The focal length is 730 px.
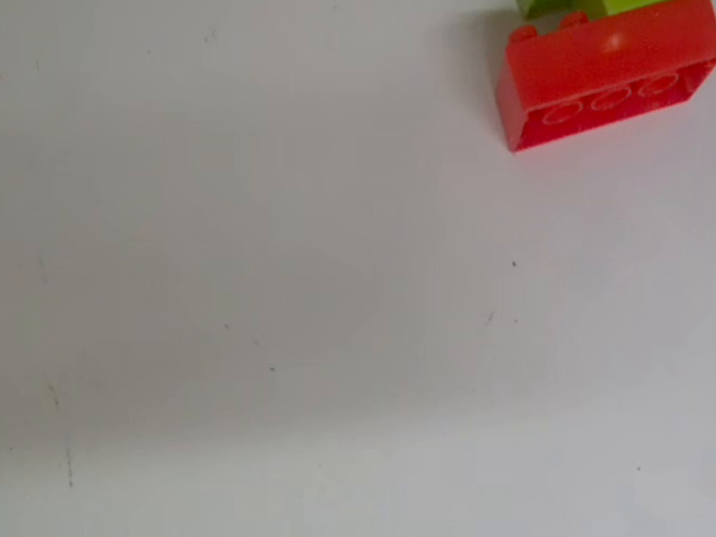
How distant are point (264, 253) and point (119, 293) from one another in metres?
0.047

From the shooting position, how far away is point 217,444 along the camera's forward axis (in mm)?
238

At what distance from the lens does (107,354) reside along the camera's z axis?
24.7 centimetres

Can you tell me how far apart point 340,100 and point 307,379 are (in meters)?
0.087

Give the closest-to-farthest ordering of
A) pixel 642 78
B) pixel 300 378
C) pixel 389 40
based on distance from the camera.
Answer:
pixel 642 78 → pixel 300 378 → pixel 389 40

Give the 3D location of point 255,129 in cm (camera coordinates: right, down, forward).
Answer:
(-3.1, -4.0, 25.7)

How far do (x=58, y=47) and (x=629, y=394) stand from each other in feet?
0.699

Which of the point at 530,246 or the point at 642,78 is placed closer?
the point at 642,78

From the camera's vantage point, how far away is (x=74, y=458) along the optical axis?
0.790 ft

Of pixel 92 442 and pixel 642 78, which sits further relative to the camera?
pixel 92 442

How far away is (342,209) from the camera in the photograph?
9.82 inches

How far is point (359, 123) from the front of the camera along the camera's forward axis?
0.837ft

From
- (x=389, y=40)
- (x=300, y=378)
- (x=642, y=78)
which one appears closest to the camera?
(x=642, y=78)

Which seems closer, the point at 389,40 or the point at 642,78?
the point at 642,78

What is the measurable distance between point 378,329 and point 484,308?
3.5 cm

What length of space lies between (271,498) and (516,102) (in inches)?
5.44

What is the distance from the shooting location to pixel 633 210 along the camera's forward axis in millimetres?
241

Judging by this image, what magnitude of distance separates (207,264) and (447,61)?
0.332 feet

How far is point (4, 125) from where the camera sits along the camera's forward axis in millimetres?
264

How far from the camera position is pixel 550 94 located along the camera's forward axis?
0.221 m

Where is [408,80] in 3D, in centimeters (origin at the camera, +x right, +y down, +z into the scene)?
(1.9, -5.7, 25.7)

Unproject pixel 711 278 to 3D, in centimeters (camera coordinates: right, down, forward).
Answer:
(11.9, 0.3, 23.4)

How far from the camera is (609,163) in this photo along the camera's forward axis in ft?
0.804
